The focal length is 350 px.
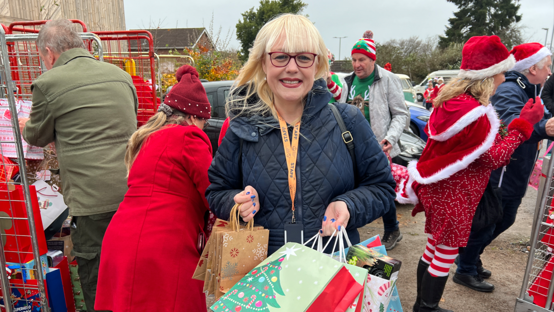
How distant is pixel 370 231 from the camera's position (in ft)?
14.8

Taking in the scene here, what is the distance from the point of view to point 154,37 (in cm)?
1202

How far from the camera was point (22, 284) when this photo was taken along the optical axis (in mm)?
2488

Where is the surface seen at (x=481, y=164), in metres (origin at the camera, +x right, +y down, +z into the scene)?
(1.41, 0.06, 2.44)

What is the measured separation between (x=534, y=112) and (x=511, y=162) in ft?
2.68

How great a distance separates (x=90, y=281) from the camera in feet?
8.32

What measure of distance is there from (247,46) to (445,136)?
3132 centimetres

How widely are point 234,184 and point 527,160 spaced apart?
273cm

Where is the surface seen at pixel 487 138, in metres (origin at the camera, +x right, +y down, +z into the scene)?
(1.39, -0.11, 2.34)

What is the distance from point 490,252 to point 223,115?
4210 millimetres

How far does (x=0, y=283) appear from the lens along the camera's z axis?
235 cm

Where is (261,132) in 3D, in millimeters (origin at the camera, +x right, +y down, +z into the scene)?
(-71, -103, 1580)

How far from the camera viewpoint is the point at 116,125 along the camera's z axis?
2.55 m

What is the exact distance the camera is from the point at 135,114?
2.82 m

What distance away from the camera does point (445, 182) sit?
249 cm

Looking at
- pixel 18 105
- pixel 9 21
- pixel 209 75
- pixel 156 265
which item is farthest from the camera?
pixel 209 75

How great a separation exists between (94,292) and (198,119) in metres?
1.51

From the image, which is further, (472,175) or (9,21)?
(9,21)

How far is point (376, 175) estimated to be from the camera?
5.22 feet

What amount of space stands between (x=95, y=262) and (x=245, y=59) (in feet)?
92.3

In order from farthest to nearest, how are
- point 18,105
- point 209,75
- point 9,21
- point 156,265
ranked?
point 209,75
point 9,21
point 18,105
point 156,265

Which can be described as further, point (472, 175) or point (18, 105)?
point (18, 105)

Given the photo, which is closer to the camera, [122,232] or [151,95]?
[122,232]
